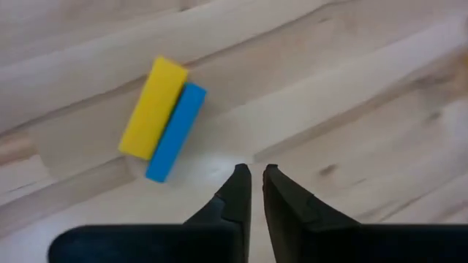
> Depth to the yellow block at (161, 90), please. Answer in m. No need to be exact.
0.17
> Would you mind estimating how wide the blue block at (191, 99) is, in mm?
16
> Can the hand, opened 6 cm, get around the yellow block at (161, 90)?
yes
